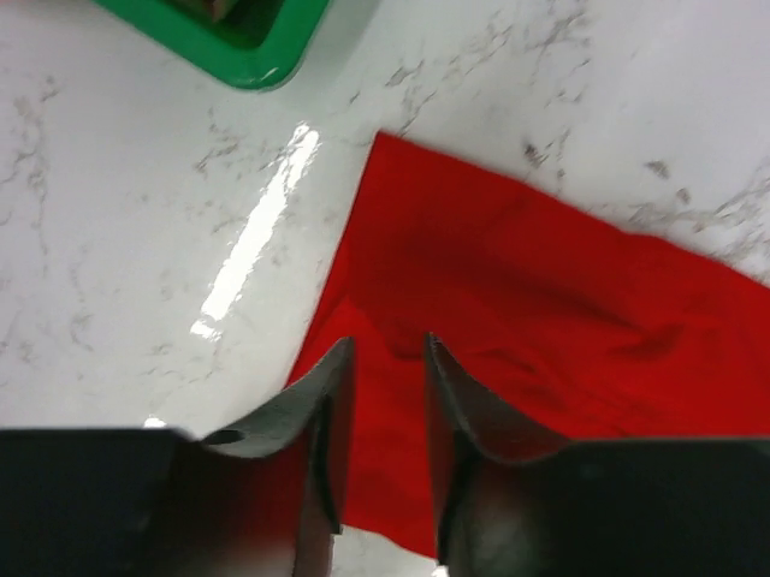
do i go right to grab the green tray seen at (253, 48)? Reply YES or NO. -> NO
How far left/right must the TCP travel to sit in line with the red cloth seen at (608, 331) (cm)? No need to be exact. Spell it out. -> right by eleven centimetres
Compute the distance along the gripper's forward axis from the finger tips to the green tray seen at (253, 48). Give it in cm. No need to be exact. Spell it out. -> seven centimetres
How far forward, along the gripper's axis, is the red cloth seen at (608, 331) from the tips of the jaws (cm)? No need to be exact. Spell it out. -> six centimetres
